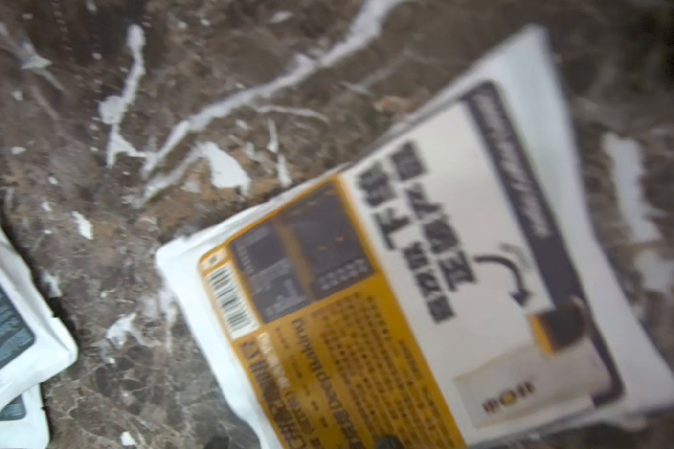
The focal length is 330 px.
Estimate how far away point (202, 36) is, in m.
0.110
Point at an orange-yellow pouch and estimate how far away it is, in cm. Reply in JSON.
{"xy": [419, 279], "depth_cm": 9.8}
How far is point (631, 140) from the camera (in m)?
0.081
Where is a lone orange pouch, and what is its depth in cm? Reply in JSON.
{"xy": [393, 304], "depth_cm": 10.1}
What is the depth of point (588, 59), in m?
0.081
